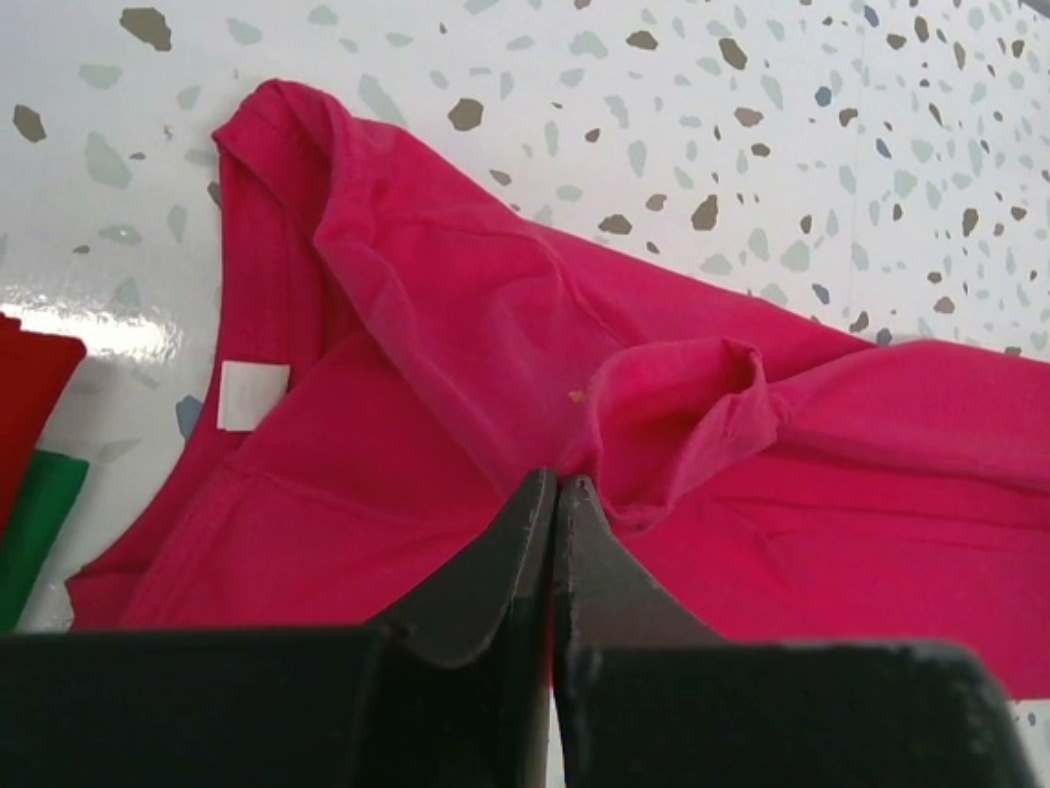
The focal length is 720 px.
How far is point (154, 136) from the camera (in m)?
0.278
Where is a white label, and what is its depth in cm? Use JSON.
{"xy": [251, 394], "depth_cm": 27.4}
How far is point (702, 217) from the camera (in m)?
0.396
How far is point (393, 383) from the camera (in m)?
0.302
